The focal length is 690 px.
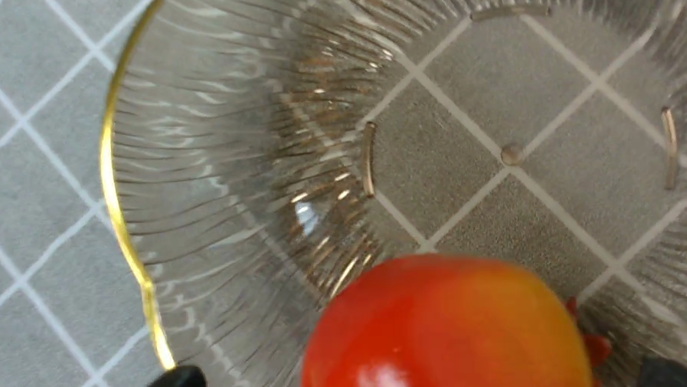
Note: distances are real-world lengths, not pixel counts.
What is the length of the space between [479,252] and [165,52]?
13.3cm

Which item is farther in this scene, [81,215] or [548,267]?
[81,215]

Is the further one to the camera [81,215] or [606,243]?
[81,215]

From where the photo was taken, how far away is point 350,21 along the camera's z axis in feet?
0.910

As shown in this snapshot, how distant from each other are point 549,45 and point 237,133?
4.76 inches

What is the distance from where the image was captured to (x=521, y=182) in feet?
0.823

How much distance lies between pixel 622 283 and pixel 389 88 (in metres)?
0.112

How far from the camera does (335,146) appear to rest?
268 millimetres

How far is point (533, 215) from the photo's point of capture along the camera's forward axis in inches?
9.72

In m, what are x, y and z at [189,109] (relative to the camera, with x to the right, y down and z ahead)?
(-0.055, -0.030, 0.259)

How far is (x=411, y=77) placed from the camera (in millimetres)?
269

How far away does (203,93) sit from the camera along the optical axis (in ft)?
0.859

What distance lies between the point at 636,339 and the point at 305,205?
12.6cm

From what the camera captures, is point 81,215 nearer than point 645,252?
No

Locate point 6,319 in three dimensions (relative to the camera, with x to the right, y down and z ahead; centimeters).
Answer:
(-13.5, 5.1, 28.8)

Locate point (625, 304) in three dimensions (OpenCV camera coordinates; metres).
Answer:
(0.096, 0.038, 0.229)

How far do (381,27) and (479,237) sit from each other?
3.61 inches

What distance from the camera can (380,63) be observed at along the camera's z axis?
0.272m

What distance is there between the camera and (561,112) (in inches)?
9.94

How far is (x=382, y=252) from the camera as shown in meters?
0.256

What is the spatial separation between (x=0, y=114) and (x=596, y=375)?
261mm
